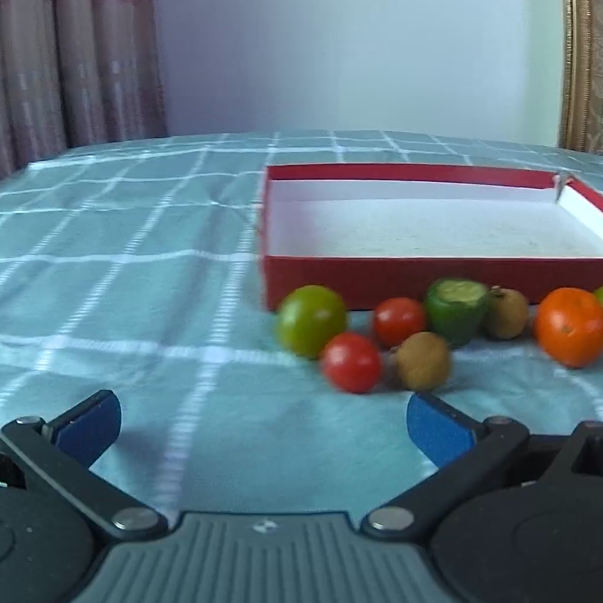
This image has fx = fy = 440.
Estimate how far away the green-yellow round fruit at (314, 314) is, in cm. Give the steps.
Physical size ≈ 3.5 cm
Endpoints: (283, 347), (335, 293)
Size in the image = sqrt((335 - 283)^2 + (347 - 293)^2) = 75 px
Distance = focal length * physical size / size in the image = 440 * 3.5 / 75 = 20.5 cm
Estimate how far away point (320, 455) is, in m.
0.15
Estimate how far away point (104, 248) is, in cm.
32.8
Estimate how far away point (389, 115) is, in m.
1.15
